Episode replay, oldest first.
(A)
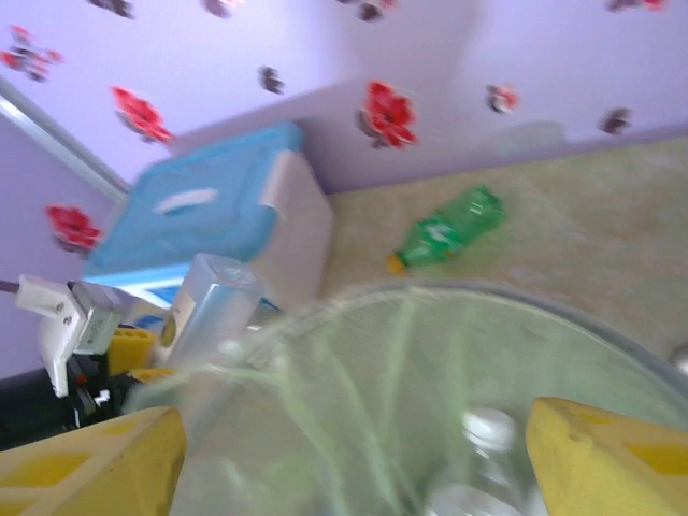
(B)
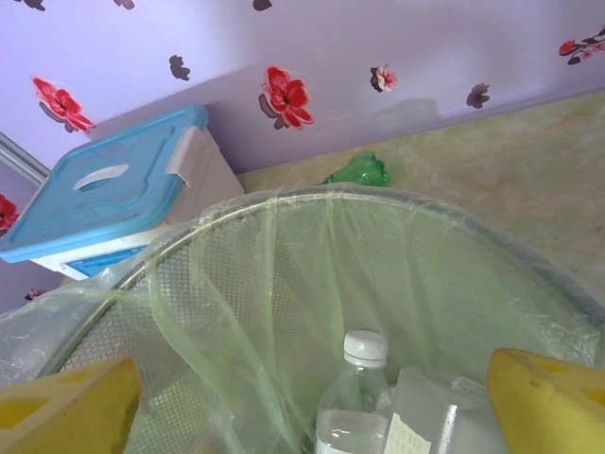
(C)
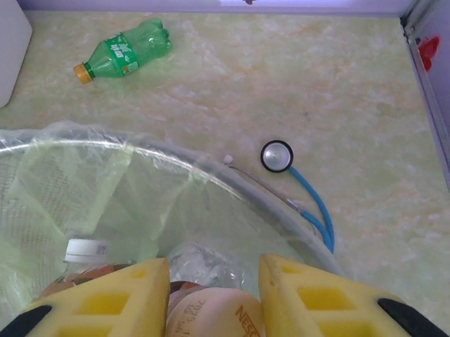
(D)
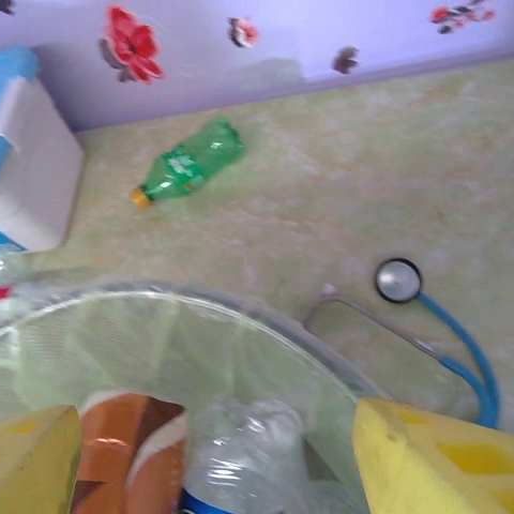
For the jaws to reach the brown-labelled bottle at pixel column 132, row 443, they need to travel four centimetres left, nine centimetres down and eight centimetres forward.
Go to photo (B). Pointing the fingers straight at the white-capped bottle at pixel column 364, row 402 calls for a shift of four centimetres right and sixteen centimetres down.
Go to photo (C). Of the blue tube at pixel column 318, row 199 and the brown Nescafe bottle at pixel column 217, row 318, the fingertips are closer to the brown Nescafe bottle.
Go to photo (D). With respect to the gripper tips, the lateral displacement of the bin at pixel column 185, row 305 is one centimetre left.
